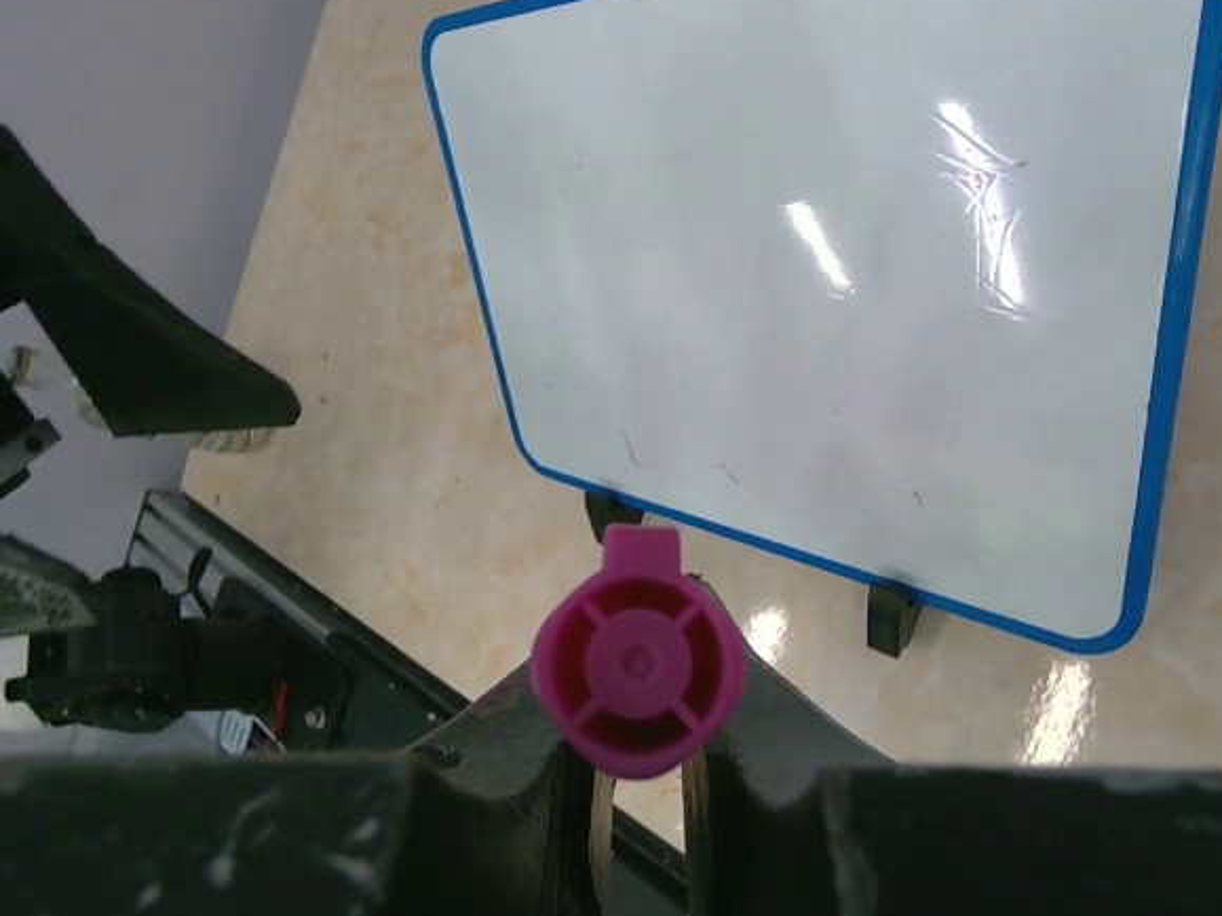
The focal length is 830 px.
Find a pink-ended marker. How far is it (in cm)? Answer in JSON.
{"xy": [640, 659], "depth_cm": 7.2}
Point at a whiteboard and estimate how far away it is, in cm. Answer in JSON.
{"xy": [832, 241], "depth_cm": 25.8}
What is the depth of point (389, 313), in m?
0.585
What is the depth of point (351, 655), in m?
0.536
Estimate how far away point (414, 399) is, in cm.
54.8
